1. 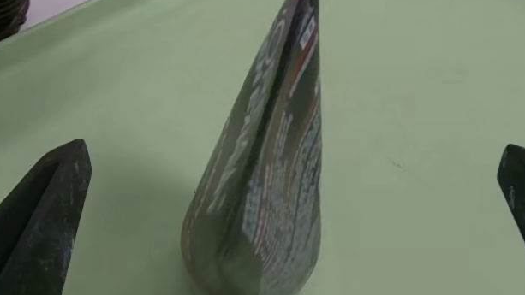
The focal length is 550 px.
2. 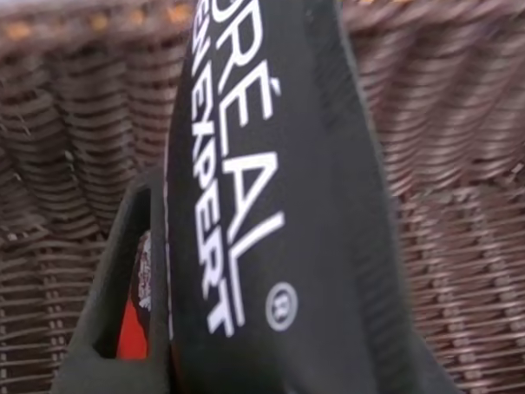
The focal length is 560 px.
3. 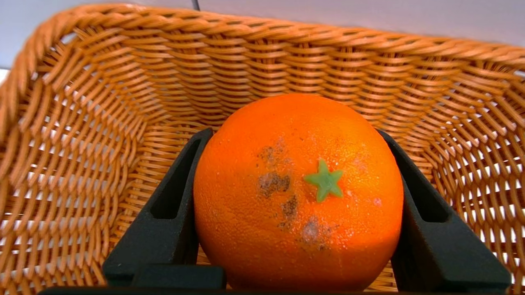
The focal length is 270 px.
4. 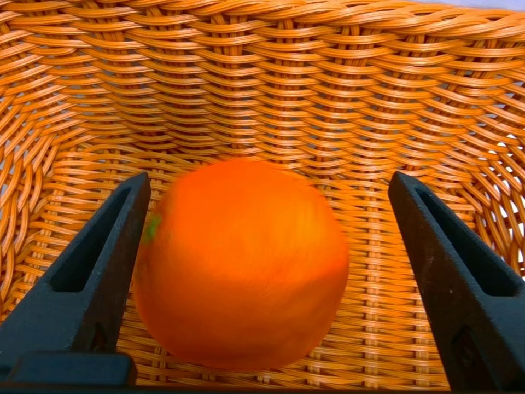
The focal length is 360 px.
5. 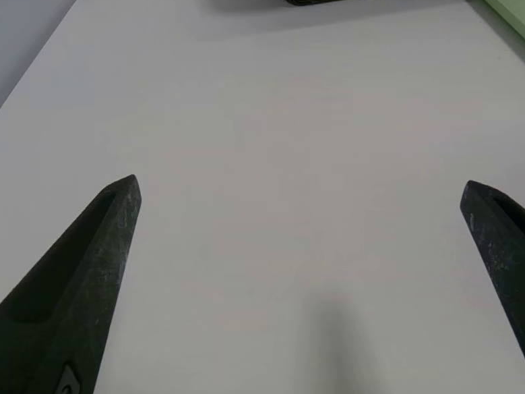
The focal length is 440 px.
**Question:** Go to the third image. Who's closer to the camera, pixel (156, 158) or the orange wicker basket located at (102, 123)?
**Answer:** The orange wicker basket located at (102, 123)

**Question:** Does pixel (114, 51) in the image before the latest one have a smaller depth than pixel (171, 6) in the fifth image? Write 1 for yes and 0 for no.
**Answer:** 1

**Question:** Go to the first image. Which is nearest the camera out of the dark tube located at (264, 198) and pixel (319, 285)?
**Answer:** The dark tube located at (264, 198)

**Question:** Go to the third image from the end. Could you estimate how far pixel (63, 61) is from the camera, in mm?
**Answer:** 150 mm

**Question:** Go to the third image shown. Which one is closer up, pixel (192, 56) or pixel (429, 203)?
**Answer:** Pixel (429, 203)

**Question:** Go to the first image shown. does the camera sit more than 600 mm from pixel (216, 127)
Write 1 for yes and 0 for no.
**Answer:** 0

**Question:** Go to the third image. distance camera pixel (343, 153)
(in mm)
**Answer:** 72 mm

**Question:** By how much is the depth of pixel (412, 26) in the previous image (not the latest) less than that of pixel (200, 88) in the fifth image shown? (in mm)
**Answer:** 217 mm

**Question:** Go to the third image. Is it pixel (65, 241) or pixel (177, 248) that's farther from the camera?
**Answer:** Pixel (65, 241)

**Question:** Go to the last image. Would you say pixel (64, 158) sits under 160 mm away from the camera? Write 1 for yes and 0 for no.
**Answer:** 0

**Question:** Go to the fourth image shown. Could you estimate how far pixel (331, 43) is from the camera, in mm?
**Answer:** 138 mm

